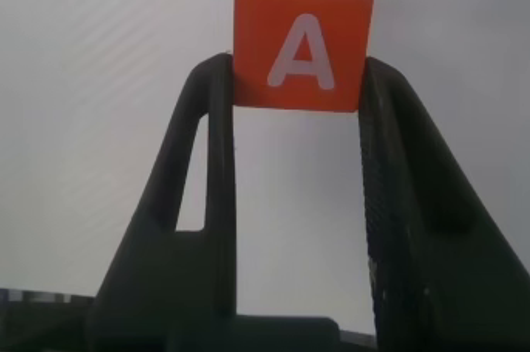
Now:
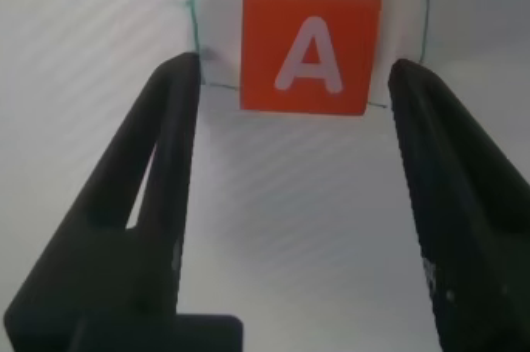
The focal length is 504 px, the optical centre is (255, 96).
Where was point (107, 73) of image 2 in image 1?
out of view
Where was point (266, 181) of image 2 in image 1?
hidden
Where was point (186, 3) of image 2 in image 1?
out of view
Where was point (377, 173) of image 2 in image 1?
hidden
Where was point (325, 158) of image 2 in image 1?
hidden
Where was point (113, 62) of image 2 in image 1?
out of view
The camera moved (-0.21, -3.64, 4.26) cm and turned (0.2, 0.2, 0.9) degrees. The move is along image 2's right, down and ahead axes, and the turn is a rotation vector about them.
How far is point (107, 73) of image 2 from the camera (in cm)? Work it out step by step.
Match in image 1: out of view, so can't triangulate
Depth ≈ 13.4 cm
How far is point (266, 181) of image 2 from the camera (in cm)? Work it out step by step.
Match in image 1: hidden, so can't triangulate
Depth ≈ 14.6 cm
